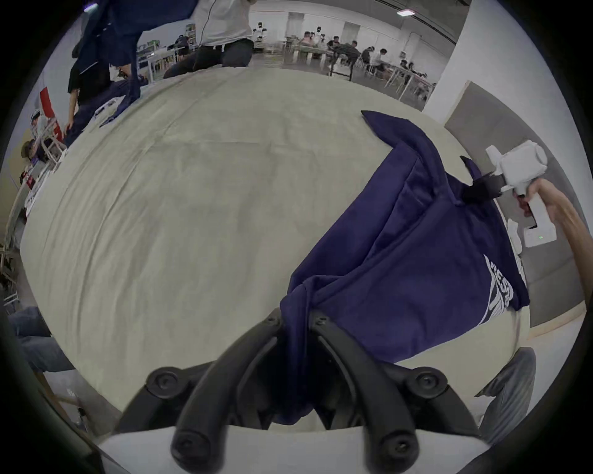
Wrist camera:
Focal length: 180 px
Prompt: Would the spot at pixel x=201, y=346 be more than 7 centimetres from the camera in this shot?
Response: yes

Prompt: how far is it the spot at pixel x=170, y=190 to the spot at pixel x=338, y=231
A rough figure will do.
Response: 21 centimetres

Prompt: Say how far the spot at pixel x=161, y=318 is from the spot at pixel x=187, y=280. A rough figure will do.
Response: 5 centimetres

Prompt: Need depth of the spot at pixel x=237, y=247 from the camera. A rough figure will do.
Response: 16 centimetres

Prompt: Which is nearer in depth, the spot at pixel x=161, y=318 or the spot at pixel x=185, y=193?
Response: the spot at pixel x=161, y=318

